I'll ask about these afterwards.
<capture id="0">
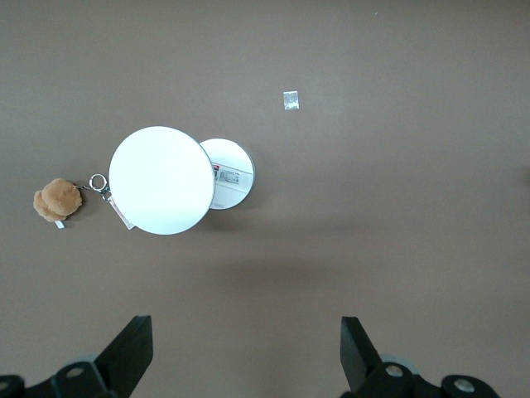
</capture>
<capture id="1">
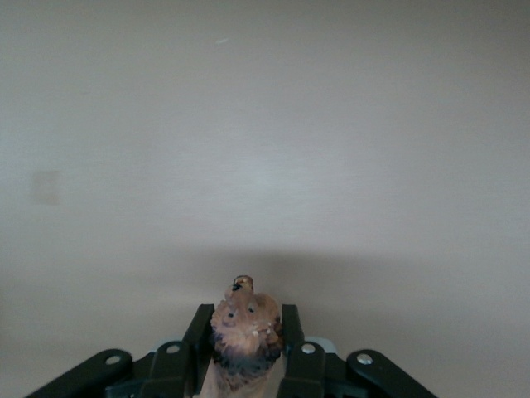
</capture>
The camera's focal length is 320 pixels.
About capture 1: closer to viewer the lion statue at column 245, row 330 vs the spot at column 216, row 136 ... lion statue at column 245, row 330
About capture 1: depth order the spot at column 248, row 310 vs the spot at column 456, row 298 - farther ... spot at column 456, row 298
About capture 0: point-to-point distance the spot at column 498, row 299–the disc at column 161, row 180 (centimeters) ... 61
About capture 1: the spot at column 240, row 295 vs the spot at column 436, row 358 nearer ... spot at column 240, row 295
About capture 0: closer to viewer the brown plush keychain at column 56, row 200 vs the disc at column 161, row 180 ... disc
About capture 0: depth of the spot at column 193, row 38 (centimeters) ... 53
